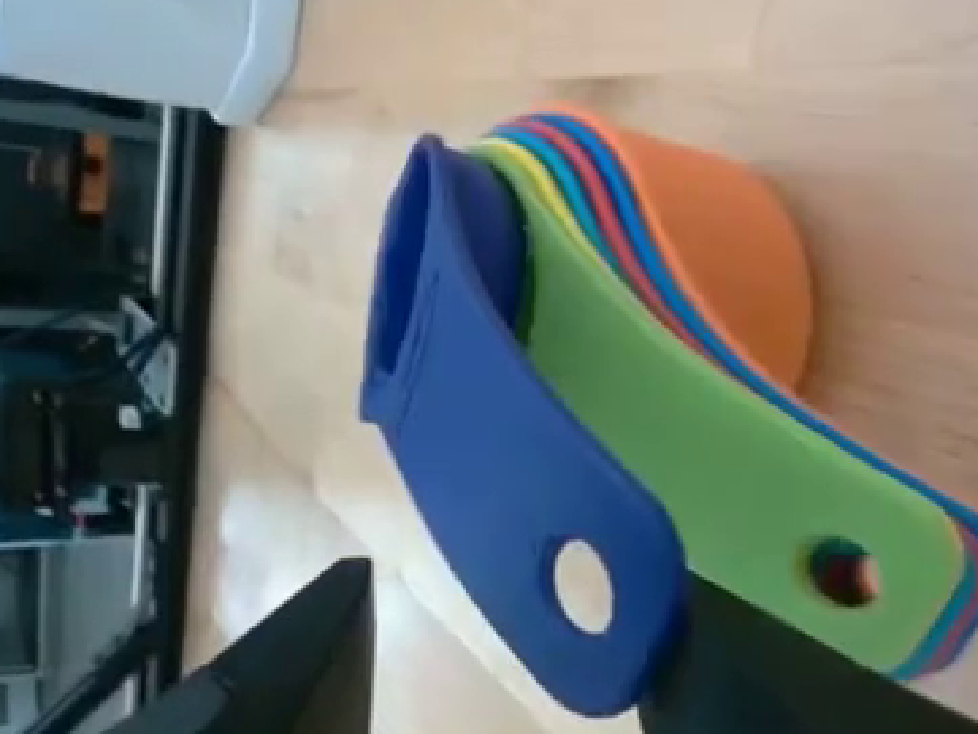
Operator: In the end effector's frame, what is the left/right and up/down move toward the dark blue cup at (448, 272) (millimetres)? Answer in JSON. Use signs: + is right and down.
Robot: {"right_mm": -5, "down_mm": -35}
